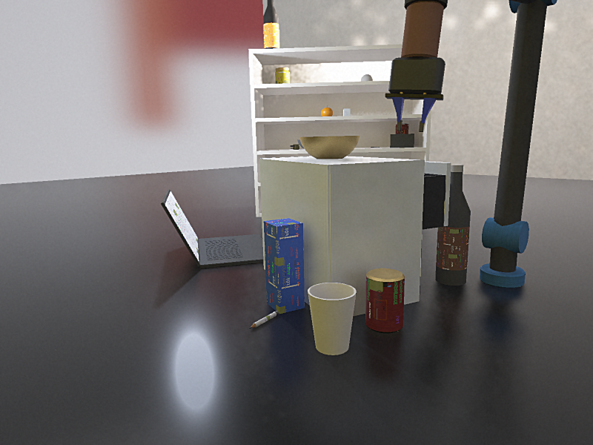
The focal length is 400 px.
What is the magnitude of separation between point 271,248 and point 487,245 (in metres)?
0.559

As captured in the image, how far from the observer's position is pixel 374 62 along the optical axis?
213.3 cm

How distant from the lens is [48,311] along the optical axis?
0.919 m

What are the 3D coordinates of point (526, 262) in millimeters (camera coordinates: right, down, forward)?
(683, 118, 1199)

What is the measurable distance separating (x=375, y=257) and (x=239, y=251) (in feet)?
1.953

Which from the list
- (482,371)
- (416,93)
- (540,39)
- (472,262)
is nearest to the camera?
(416,93)

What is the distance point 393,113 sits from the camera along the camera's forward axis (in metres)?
2.179

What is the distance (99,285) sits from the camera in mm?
1080

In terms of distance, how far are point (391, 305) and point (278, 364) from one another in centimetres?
24.0

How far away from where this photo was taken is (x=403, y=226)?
0.874 m

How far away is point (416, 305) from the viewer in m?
0.905

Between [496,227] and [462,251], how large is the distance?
0.102 m

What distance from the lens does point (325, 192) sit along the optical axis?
79.5cm

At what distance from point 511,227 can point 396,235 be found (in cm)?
32.4

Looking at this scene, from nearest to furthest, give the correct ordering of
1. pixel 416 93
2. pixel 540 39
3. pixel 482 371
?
pixel 416 93 → pixel 482 371 → pixel 540 39

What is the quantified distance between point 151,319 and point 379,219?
529mm

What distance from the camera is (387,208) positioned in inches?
33.38

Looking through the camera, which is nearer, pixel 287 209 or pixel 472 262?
pixel 287 209

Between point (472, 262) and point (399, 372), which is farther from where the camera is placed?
point (472, 262)

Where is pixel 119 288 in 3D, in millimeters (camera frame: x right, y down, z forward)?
(-461, 173, 1054)

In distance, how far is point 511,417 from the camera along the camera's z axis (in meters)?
0.541

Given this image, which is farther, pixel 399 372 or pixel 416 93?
pixel 399 372

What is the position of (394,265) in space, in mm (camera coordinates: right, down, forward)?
(214, 93, 883)
